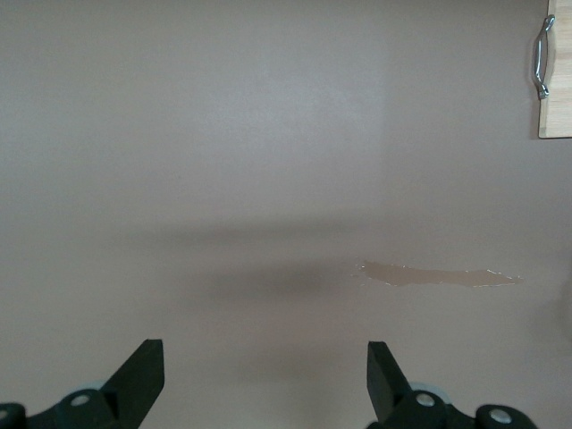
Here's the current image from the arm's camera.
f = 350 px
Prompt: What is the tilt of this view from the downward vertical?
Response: About 10°

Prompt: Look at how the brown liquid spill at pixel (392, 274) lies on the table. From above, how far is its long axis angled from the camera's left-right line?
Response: About 5°

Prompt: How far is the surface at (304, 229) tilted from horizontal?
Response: About 0°

